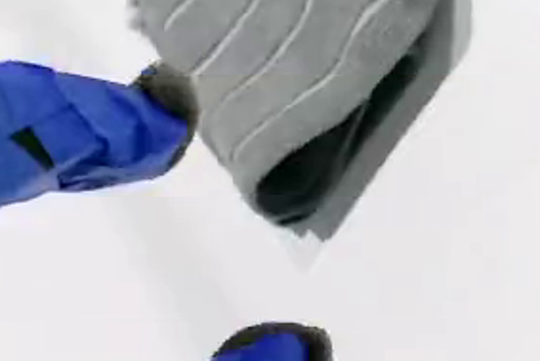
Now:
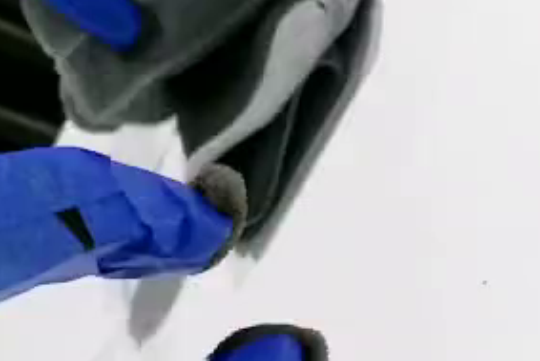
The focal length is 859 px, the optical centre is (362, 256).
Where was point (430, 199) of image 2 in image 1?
[502, 42]
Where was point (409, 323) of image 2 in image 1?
[511, 166]
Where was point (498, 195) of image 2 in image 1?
out of view
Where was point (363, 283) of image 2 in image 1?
[438, 132]
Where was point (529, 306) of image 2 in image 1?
out of view
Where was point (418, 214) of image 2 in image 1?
[491, 58]
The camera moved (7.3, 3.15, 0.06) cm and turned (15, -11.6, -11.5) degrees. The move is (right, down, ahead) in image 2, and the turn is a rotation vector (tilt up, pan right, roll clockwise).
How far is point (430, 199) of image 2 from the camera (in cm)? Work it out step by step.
Match in image 1: (502, 42)
Lens distortion: small
Corrected for the turn = (502, 42) rotated by (-15, 11.6, 11.5) degrees = (702, 316)
Parallax in x = 702 - 430 = 272 px
Pixels from centre = 702 - 362 = 340 px
Depth = (focal length × move right - pixels from centre × move ahead) / parallax = (859 × 7.3 - 340 × 0.06) / 272 = (6270.7 - 20.4) / 272 = 6250.3 / 272 = 23.0 cm
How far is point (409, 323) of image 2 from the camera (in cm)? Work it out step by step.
Match in image 1: (511, 166)
Lens distortion: small
Corrected for the turn = (511, 166) rotated by (-15, 11.6, 11.5) degrees = (695, 446)
Parallax in x = 695 - 409 = 286 px
Pixels from centre = 695 - 362 = 333 px
Depth = (focal length × move right - pixels from centre × move ahead) / parallax = (859 × 7.3 - 333 × 0.06) / 286 = (6270.7 - 19.98) / 286 = 6250.72 / 286 = 21.9 cm
